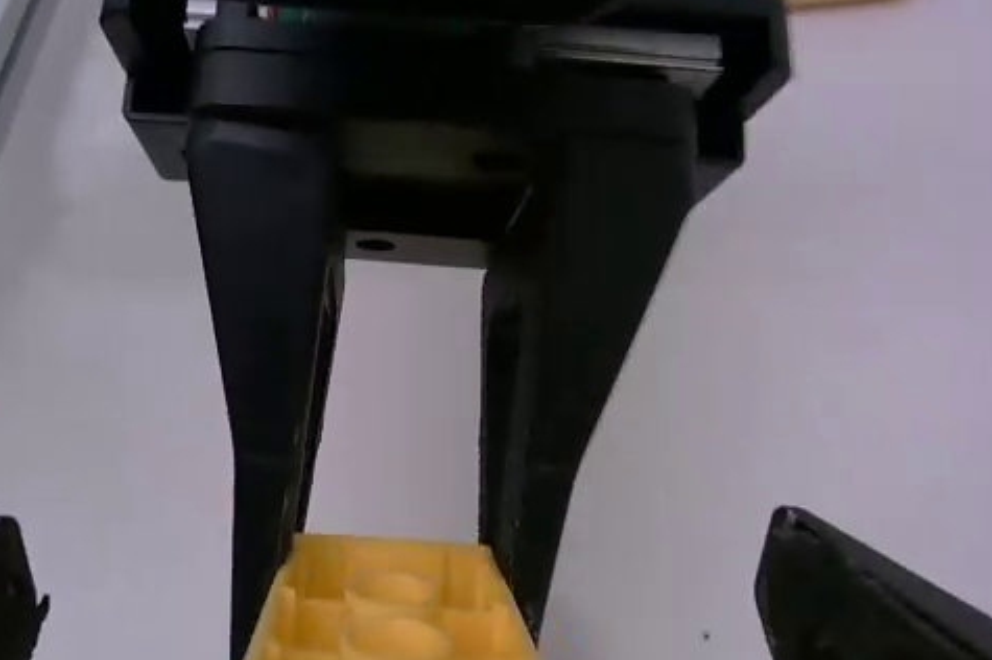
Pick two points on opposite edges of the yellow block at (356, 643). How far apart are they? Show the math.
True size ≈ 3.1 cm
Opposite edges: (251, 643), (531, 643)
Size in the image = 531 − 251 = 280 px
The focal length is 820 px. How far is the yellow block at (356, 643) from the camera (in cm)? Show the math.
Distance = focal length × true size / size in the image = 820 × 3.1 / 280 = 9.1 cm
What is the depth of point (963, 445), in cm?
29.9
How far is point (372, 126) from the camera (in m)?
0.110
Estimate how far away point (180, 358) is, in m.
0.364
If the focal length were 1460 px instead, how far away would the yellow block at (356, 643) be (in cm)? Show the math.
Distance = focal length × true size / size in the image = 1460 × 3.1 / 280 = 16.2 cm
